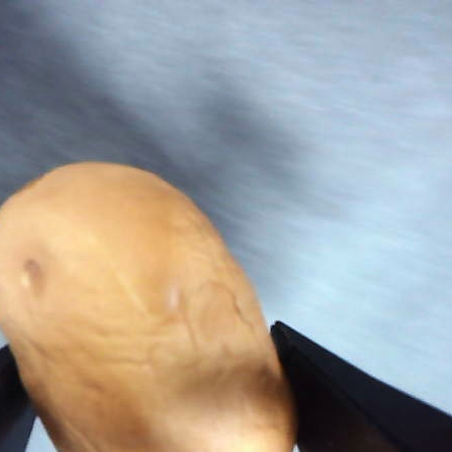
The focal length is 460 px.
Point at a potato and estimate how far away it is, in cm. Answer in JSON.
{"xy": [124, 305], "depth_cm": 7.8}
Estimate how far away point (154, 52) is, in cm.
14.7
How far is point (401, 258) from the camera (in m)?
0.17
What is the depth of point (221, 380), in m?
0.09
